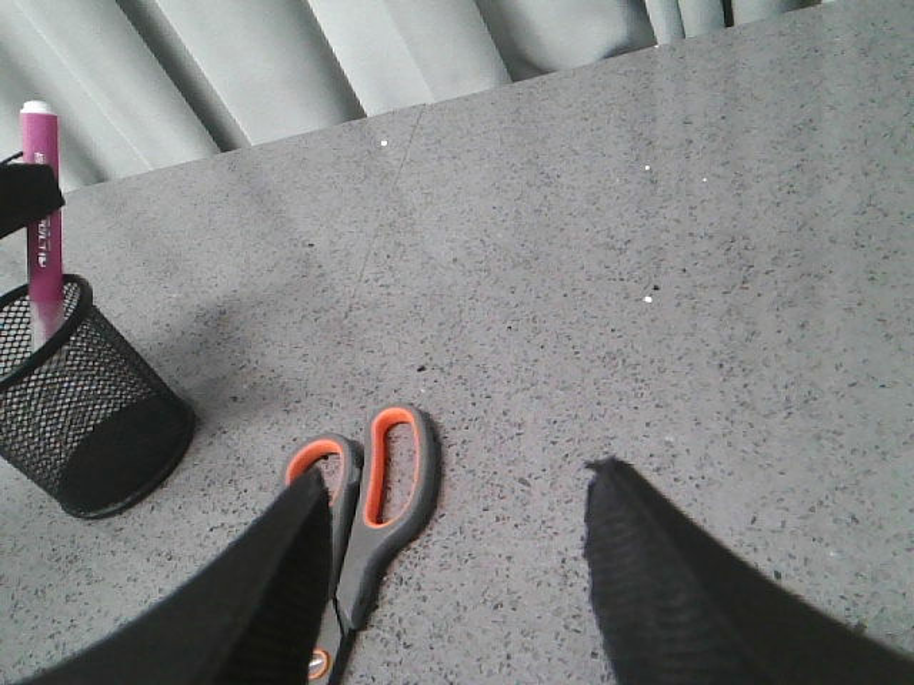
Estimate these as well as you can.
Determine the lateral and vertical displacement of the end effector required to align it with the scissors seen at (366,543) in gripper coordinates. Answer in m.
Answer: 0.039 m to the left, then 0.116 m down
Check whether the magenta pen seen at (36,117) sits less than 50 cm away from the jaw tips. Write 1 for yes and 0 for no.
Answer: 1
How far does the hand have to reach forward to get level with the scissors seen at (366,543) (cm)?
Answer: 14.4 cm
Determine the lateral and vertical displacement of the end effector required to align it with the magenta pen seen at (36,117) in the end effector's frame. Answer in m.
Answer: 0.191 m to the left, then 0.048 m up
